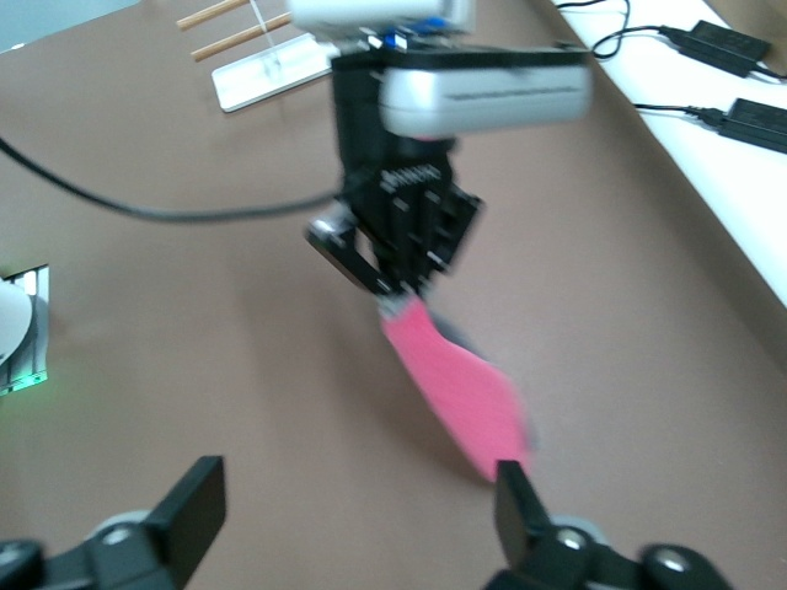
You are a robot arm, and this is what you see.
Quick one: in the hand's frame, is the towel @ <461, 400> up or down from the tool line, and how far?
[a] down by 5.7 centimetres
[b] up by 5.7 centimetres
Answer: [a] down by 5.7 centimetres
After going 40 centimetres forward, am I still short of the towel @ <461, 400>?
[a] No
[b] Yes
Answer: [a] No
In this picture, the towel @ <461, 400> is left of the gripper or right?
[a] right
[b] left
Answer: [a] right
